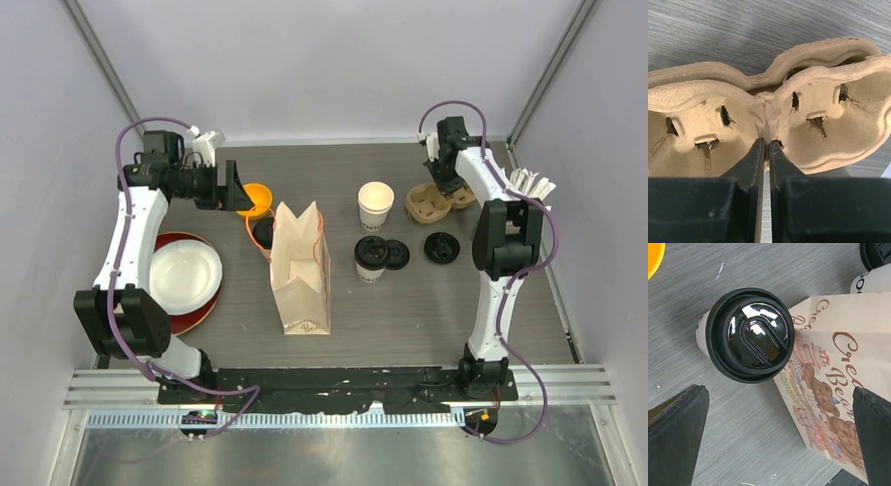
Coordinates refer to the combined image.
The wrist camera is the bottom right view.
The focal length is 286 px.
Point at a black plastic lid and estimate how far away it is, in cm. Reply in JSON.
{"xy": [750, 334], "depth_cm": 25.4}
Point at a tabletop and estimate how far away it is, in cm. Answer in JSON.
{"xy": [770, 260], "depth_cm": 38.9}
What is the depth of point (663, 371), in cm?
33.4
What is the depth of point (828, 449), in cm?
38.4
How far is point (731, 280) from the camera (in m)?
0.364
